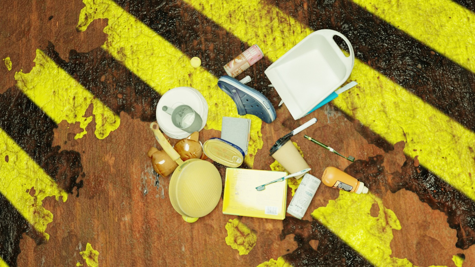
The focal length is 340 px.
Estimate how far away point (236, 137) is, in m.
1.198
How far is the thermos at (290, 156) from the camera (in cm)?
115.1
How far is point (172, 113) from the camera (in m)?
1.246
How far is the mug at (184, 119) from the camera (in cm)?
118.3
